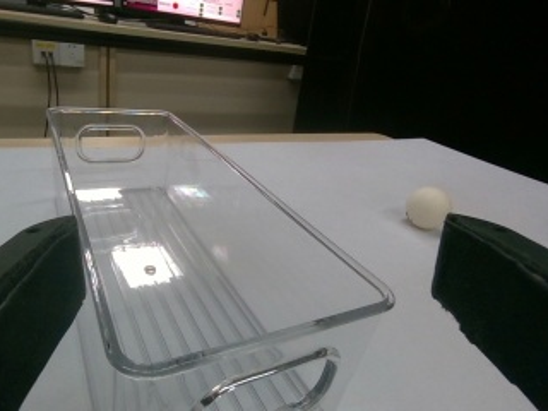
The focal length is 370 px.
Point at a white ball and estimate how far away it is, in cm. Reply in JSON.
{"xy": [428, 206], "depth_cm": 33.6}
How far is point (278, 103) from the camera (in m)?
1.875
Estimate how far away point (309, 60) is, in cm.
143.1
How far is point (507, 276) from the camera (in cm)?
6.3
